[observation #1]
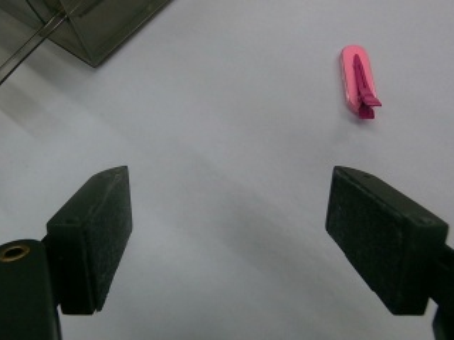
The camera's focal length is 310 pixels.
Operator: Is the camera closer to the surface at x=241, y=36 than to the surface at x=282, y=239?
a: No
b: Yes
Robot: a: No
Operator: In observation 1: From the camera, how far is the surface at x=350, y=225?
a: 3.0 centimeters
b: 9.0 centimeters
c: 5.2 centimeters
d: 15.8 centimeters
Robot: b: 9.0 centimeters
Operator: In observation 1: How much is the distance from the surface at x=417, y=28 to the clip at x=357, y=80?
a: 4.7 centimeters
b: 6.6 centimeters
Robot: b: 6.6 centimeters
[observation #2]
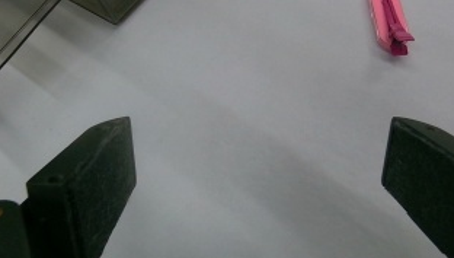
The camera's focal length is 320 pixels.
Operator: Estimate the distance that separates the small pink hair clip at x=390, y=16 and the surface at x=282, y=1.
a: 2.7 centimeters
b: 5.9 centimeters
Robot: b: 5.9 centimeters
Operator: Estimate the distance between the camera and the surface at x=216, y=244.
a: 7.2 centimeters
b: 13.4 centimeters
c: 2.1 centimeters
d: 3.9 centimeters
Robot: b: 13.4 centimeters
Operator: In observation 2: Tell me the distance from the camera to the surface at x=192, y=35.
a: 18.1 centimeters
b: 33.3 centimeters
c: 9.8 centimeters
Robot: a: 18.1 centimeters
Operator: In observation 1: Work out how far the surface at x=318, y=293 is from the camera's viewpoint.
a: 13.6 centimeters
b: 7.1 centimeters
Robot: a: 13.6 centimeters
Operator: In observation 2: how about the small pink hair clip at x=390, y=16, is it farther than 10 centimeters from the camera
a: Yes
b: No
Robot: a: Yes
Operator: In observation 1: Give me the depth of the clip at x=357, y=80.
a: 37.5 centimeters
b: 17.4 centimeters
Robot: b: 17.4 centimeters
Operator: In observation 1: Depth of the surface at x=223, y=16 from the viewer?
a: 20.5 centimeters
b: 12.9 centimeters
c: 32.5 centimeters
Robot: a: 20.5 centimeters
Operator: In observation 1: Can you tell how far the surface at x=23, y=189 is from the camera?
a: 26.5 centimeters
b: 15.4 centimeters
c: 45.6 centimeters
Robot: b: 15.4 centimeters
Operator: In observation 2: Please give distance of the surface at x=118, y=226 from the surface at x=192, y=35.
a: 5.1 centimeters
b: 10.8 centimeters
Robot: b: 10.8 centimeters
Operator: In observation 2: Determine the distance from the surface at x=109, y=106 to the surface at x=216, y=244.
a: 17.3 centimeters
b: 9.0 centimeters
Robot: b: 9.0 centimeters
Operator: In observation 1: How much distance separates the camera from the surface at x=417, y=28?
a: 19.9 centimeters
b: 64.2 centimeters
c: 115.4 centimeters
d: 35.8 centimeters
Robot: a: 19.9 centimeters
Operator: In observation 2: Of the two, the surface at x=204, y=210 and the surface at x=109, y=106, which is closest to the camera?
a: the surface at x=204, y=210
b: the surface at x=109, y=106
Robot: a: the surface at x=204, y=210
